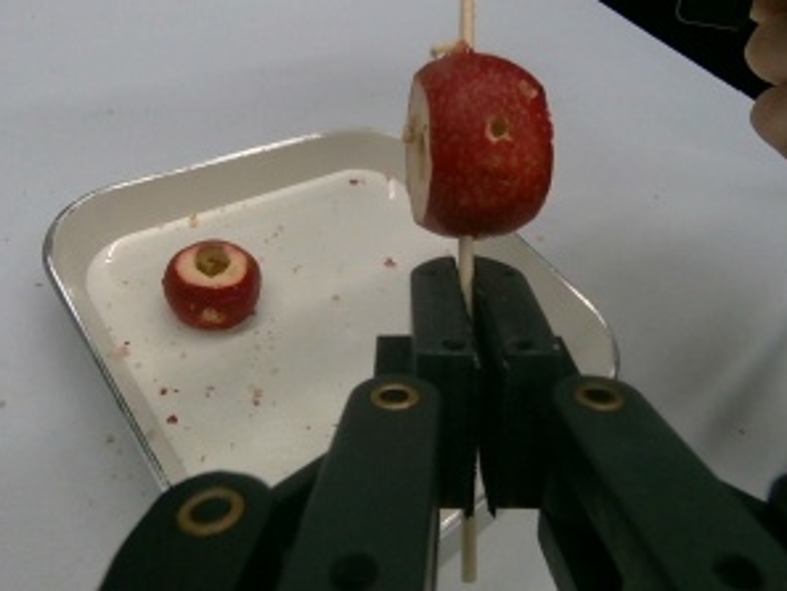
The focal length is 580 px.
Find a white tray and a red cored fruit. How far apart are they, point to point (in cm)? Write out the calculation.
White tray: pixel (231, 396), depth ≈ 16.9 cm
Red cored fruit: pixel (213, 274), depth ≈ 17.7 cm
Gap in the image plane ≈ 3.7 cm
Depth gap = 17.7 - 16.9 = 0.8 cm
Total distance = sqrt(gap in the image plane^2 + depth gap^2) = sqrt(3.7^2 + 0.8^2) = 3.8 cm
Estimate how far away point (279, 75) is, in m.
0.30
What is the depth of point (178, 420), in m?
0.16
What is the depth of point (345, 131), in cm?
24.6
